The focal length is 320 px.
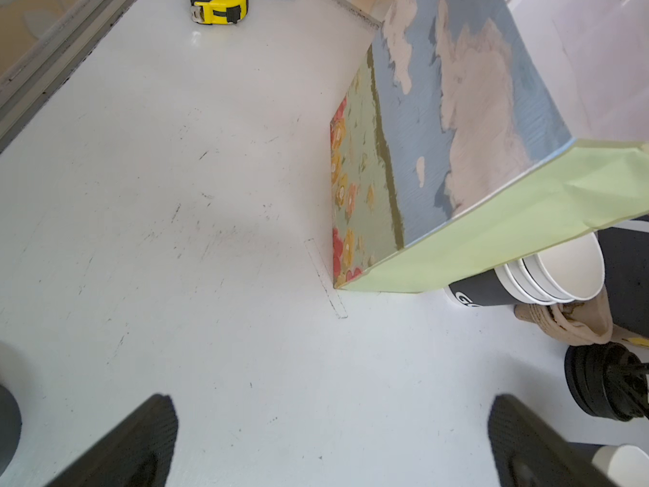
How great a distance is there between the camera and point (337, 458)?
0.31 m

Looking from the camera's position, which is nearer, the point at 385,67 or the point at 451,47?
the point at 451,47

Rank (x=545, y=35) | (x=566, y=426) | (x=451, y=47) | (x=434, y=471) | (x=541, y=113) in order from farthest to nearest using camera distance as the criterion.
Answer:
(x=566, y=426) > (x=434, y=471) > (x=545, y=35) > (x=451, y=47) > (x=541, y=113)

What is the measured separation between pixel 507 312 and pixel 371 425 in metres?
0.23

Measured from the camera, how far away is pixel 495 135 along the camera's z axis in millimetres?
149

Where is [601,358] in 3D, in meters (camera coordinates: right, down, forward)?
(0.347, 0.134, 0.399)

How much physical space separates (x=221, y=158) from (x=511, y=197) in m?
0.29

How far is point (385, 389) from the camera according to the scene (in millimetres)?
339

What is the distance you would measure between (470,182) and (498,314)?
31.3 centimetres

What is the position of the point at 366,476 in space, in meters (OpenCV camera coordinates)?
(0.039, 0.203, 0.310)

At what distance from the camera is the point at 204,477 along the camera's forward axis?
27.0 centimetres

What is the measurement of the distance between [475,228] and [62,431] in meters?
0.32

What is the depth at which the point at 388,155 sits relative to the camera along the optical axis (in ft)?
0.84

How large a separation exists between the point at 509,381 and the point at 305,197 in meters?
0.32

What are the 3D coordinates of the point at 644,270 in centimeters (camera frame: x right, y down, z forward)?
(47.3, 3.7, 46.4)

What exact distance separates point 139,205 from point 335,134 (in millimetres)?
227

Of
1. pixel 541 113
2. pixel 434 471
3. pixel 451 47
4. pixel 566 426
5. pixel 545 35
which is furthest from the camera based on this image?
pixel 566 426

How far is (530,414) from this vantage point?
0.08 metres

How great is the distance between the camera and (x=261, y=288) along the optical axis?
32.7 cm

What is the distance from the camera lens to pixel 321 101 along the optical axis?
0.42 metres

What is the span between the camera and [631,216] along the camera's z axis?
18.4cm

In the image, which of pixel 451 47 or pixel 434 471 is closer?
pixel 451 47
